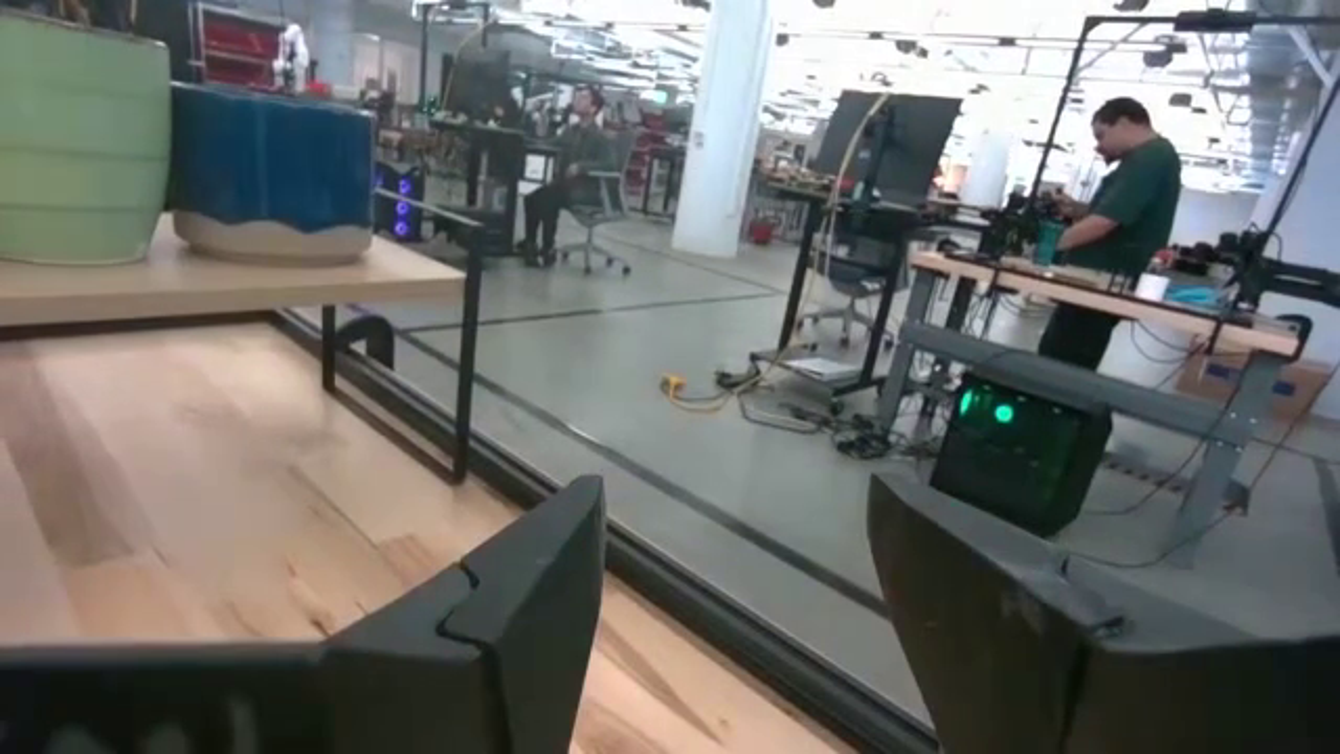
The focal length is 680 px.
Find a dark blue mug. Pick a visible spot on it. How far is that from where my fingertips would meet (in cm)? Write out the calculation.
Where the fingertips would meet: at (738, 497), depth ≈ 10.9 cm
Dark blue mug: at (273, 153), depth ≈ 35.4 cm
Forward = object depth − fingertip depth = 35.4 − 10.9 = 24.5 cm
Right of the fingertips ≈ -22.0 cm
Down from the fingertips ≈ -13.8 cm
Straight-line distance = √(forward² + right² + down²) = √(24.5² + (-22.0)² + (-13.8)²) = 35.7 cm
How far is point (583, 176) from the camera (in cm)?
508.6
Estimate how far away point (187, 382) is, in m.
0.554
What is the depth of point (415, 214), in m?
4.655
